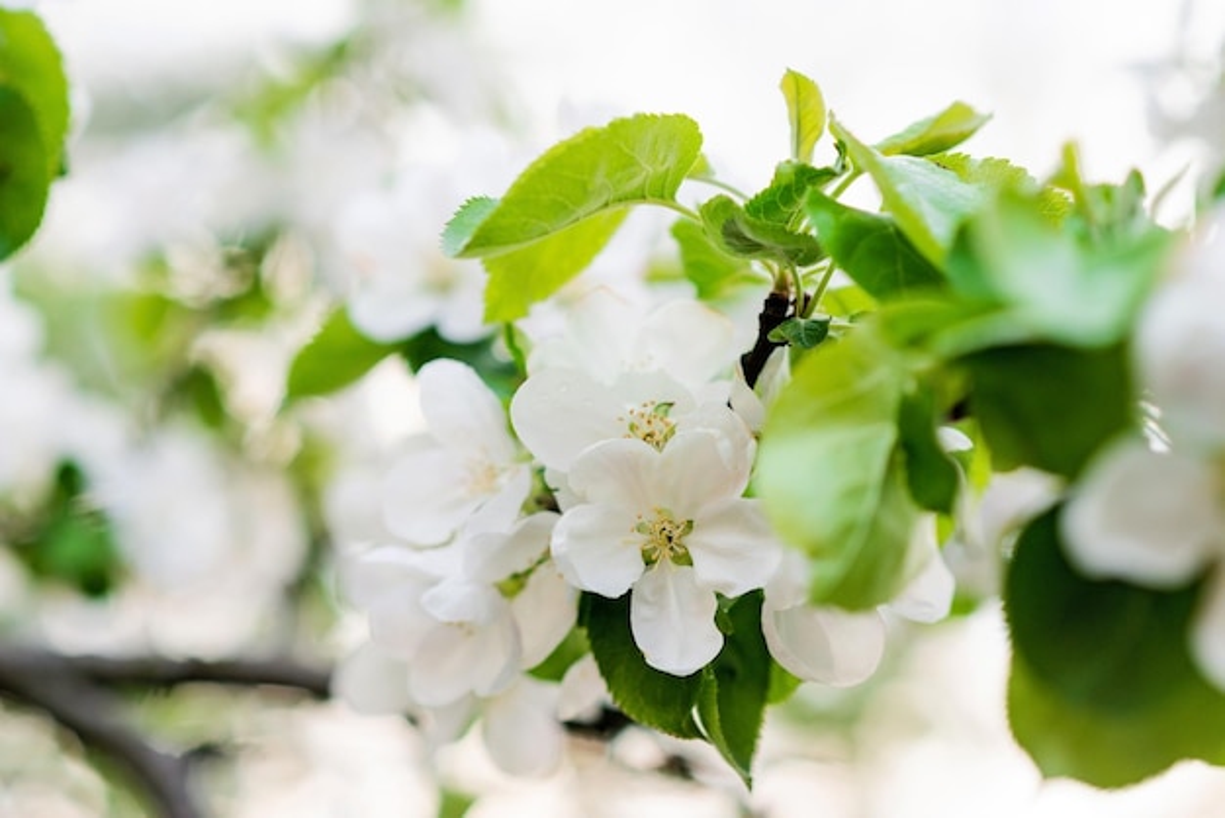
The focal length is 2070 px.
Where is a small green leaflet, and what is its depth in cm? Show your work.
Location: (842, 470)
Opposite edges: (832, 345), (854, 609)
Size in pixels = √((854 − 832)² + (609 − 345)²) = 265 px
True size ≈ 3.9 cm
Distance from the camera = focal length × true size ÷ size in pixels = 2070 × 3.9 ÷ 265 = 30.5 cm
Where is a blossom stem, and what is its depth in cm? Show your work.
Location: (764, 341)
Opposite edges: (748, 384), (781, 294)
Size in pixels = √((781 − 748)² + (384 − 294)²) = 96 px
True size ≈ 1.7 cm
Distance from the camera = focal length × true size ÷ size in pixels = 2070 × 1.7 ÷ 96 = 36.7 cm
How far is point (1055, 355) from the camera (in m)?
0.292
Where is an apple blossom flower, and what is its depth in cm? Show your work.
Location: (666, 539)
Opposite edges: (627, 441), (711, 658)
Size in pixels = √((711 − 627)² + (658 − 441)²) = 233 px
True size ≈ 4.1 cm
Distance from the camera = focal length × true size ÷ size in pixels = 2070 × 4.1 ÷ 233 = 36.4 cm
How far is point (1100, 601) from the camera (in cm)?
30.0
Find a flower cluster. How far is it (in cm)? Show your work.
Location: (588, 523)
Opposite edges: (353, 599), (928, 529)
Size in pixels = √((928 − 353)² + (599 − 529)²) = 579 px
True size ≈ 10.8 cm
Distance from the camera = focal length × true size ÷ size in pixels = 2070 × 10.8 ÷ 579 = 38.6 cm
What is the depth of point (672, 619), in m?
0.364
